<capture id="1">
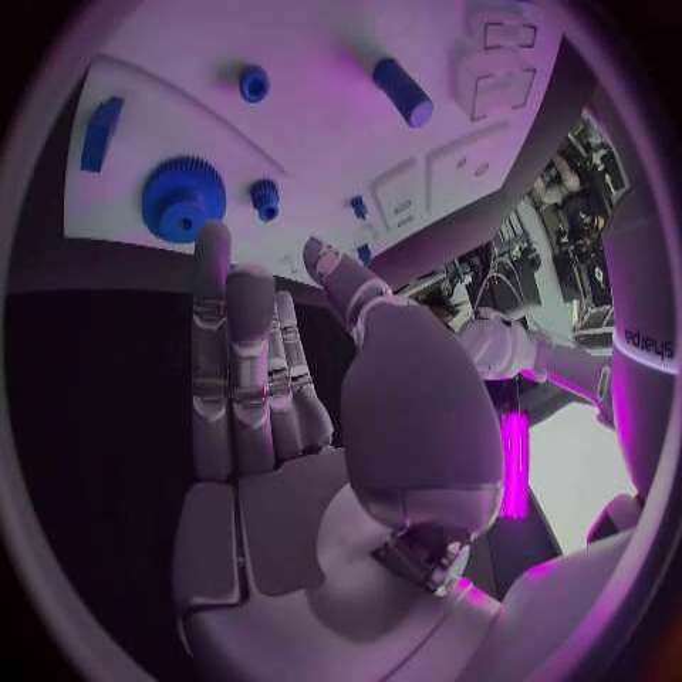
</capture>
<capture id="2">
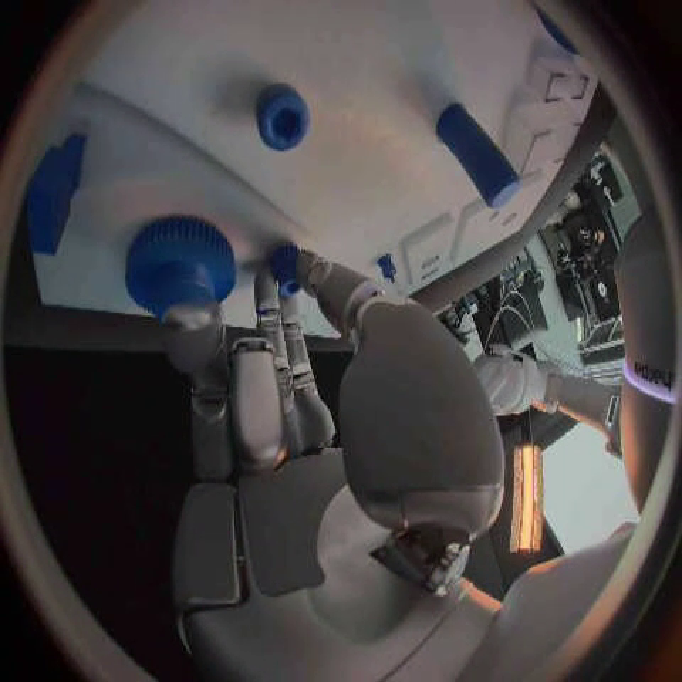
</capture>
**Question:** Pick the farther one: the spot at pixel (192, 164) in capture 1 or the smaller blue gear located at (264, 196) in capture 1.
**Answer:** the smaller blue gear located at (264, 196) in capture 1

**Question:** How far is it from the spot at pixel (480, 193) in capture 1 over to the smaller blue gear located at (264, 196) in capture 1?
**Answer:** 338 mm

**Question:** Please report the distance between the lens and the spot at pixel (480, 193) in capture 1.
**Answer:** 233 mm

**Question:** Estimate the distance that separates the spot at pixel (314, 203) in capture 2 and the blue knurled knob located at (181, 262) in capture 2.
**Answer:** 71 mm

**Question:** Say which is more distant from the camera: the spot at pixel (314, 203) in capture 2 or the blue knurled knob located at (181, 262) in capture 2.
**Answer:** the spot at pixel (314, 203) in capture 2

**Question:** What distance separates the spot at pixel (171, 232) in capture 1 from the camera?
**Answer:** 96 mm

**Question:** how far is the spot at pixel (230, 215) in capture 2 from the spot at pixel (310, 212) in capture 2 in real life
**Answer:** 43 mm

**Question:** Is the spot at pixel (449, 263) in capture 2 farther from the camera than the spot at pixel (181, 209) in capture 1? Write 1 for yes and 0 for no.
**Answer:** 1

